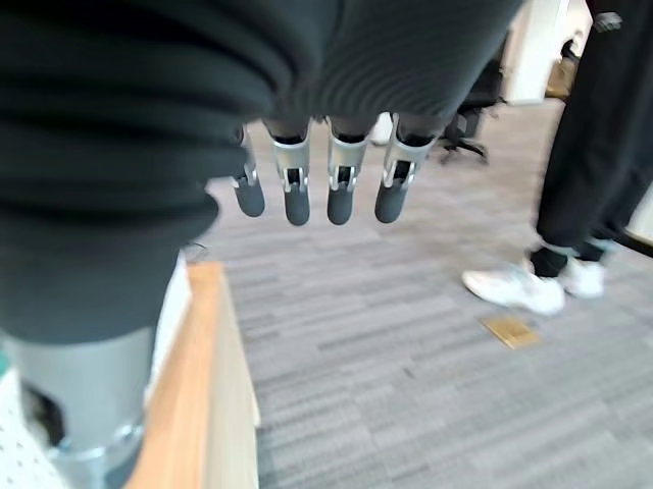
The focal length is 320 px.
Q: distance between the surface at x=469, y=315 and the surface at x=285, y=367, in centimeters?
64.0 centimeters
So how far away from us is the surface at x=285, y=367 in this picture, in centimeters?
92.1 centimeters
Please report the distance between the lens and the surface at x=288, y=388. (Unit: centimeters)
86.3 centimeters
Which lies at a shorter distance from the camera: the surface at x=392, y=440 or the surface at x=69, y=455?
the surface at x=69, y=455
